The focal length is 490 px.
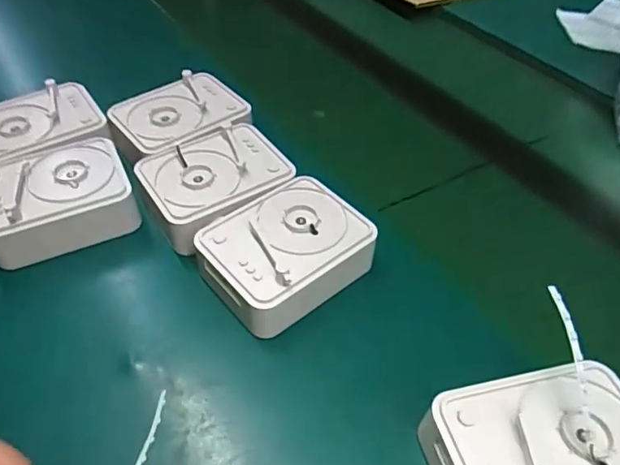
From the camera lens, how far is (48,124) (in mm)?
475

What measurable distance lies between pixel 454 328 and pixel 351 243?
0.271 m

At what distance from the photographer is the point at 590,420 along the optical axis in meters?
0.294

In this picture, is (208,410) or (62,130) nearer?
(62,130)

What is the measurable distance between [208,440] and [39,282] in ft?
3.610

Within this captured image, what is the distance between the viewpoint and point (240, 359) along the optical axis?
1.877 feet

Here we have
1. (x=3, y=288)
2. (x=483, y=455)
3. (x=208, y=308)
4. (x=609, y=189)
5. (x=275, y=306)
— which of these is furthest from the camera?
(x=3, y=288)

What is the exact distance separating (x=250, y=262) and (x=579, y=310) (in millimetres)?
405

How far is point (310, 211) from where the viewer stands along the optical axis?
0.403 metres

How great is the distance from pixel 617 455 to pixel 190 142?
40.7cm

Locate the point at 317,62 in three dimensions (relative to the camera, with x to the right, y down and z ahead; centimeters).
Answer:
(1.2, -31.1, 91.3)

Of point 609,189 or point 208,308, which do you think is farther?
point 609,189

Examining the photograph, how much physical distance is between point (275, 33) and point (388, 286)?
0.613 m

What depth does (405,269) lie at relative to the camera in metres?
0.548

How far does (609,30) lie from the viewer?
0.805m

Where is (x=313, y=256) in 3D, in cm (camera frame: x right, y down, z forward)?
(0.2, 1.8, 37.8)

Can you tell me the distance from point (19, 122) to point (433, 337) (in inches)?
20.04

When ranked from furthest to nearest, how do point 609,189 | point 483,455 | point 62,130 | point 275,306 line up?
point 609,189, point 62,130, point 275,306, point 483,455

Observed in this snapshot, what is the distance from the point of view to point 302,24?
87.2 centimetres

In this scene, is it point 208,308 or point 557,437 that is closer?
point 557,437

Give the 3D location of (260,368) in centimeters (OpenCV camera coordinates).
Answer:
(-5.9, 16.2, 57.3)

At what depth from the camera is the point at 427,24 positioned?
93.4cm

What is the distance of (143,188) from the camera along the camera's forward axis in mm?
421
